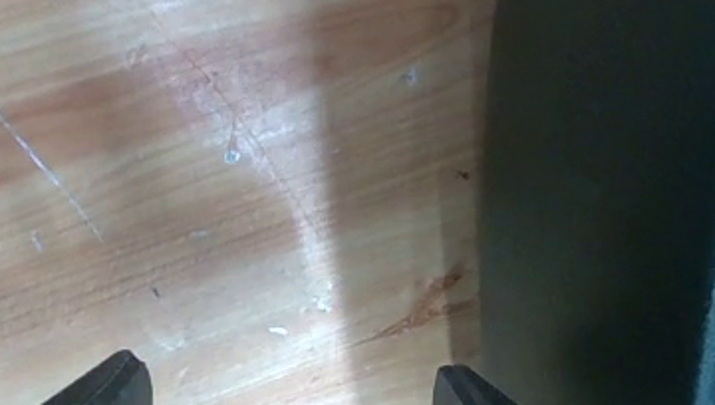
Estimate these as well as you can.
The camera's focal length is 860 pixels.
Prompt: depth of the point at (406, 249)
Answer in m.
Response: 0.189

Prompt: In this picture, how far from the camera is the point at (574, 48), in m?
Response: 0.133

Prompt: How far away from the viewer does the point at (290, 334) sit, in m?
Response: 0.183

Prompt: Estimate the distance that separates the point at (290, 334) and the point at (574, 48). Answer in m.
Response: 0.086

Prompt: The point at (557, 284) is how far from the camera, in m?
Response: 0.141

